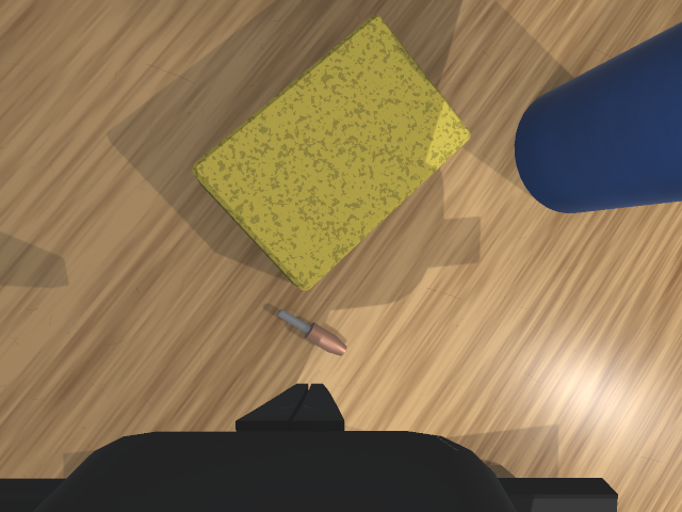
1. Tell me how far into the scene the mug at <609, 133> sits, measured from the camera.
Close to 17.9 cm.
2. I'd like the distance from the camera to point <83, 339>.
Its depth is about 19.3 cm.
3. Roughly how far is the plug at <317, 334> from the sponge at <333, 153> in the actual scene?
Estimated: 8.8 cm.
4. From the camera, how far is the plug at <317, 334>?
Estimated at 20.8 cm.
